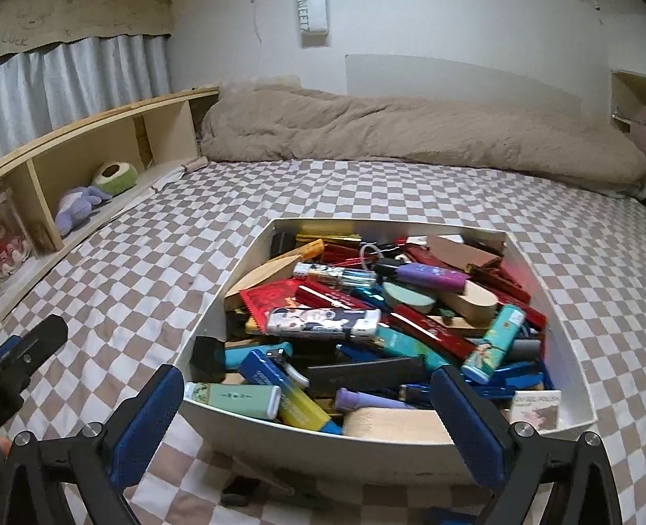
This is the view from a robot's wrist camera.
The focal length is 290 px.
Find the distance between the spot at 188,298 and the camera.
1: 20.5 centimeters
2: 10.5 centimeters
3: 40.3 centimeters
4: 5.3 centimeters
3

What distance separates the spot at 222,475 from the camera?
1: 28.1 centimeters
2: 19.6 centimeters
2

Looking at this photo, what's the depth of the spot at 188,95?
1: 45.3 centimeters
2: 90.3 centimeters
2

